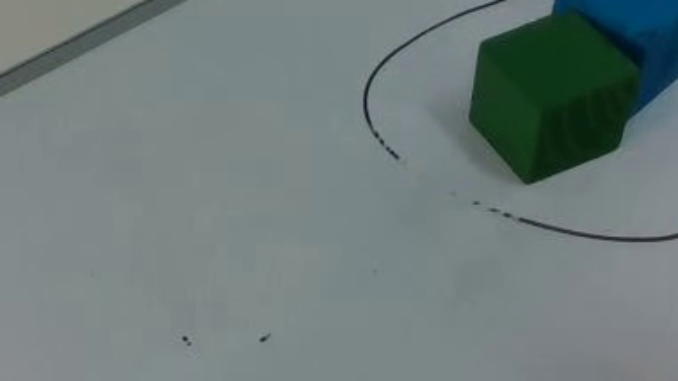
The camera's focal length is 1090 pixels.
Along the viewing direction, how far away is the green cube at (x=552, y=89)? I need it in mm. Roughly is fine.
=> 465 millimeters
Would you say the green cube at (x=552, y=89) is wider than 100 millimeters?
=> no
Please tell me the depth of the solid blue cube at (x=639, y=2) as seen from the camera. I need it in mm. Roughly is fine.
=> 492 millimeters
